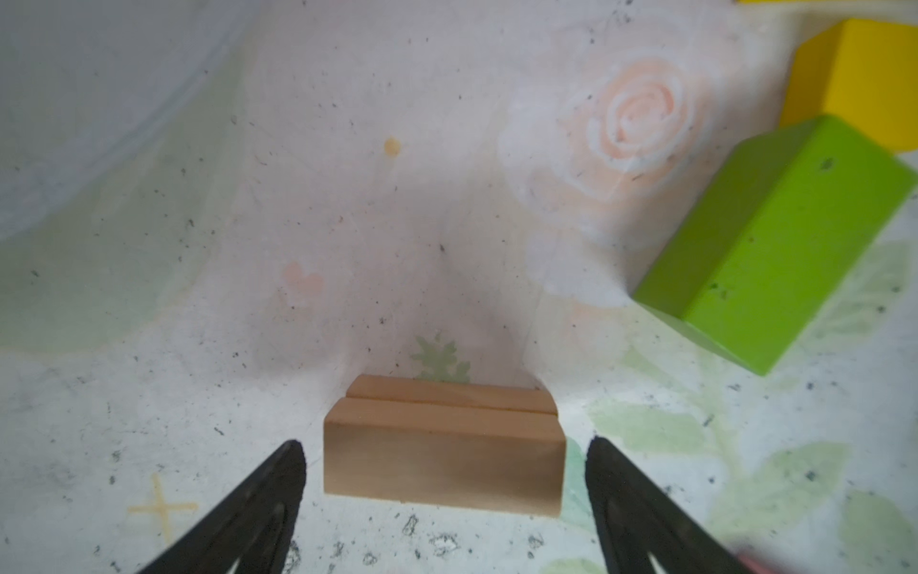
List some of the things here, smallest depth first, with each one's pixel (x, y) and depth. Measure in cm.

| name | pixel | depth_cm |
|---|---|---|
| green block | [790, 210] | 8.4 |
| brown block | [469, 450] | 9.6 |
| brown block | [365, 386] | 12.1 |

